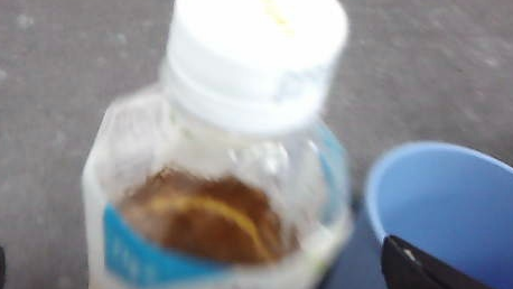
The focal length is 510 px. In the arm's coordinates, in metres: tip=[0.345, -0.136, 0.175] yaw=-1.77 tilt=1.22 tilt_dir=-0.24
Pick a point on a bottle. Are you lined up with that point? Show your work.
Bottle: at (215, 189)
Spot straight below the gripper: (199, 254)
Offset right in the picture ≈ 0.001 m
Offset up in the picture ≈ -0.003 m
Picture right, in the arm's axes = (cos(yaw), sin(yaw)) = (cos(-1.77), sin(-1.77)) = (-0.198, -0.980)
Picture up, in the arm's axes = (-sin(yaw), cos(yaw)) = (0.980, -0.198)
Move = offset right × picture right + offset up × picture up = 0.001 × (-0.198, -0.980) + (-0.003) × (0.980, -0.198) = (-0.003, 0.000) m
Goal = tip + move = (0.345, -0.136) + (-0.003, 0.000) = (0.342, -0.136) m
Distance to move = √((-0.003)² + 0.000²) = 0.003 m
Lined up (within 0.02 m)? 0.003 < 0.02, so yes
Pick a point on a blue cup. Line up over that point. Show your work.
Blue cup: at (449, 198)
Spot straight below the gripper: (199, 254)
Offset right in the picture ≈ 0.118 m
Offset up in the picture ≈ 0.079 m
Picture right, in the arm's axes = (cos(yaw), sin(yaw)) = (cos(-1.77), sin(-1.77)) = (-0.198, -0.980)
Picture up, in the arm's axes = (-sin(yaw), cos(yaw)) = (0.980, -0.198)
Move = offset right × picture right + offset up × picture up = 0.118 × (-0.198, -0.980) + 0.079 × (0.980, -0.198) = (0.054, -0.131) m
Goal = tip + move = (0.345, -0.136) + (0.054, -0.131) = (0.399, -0.267) m
Distance to move = √(0.054² + (-0.131)²) = 0.142 m
Lined up before the move (within 0.02 m)? 0.142 ≥ 0.02, so no
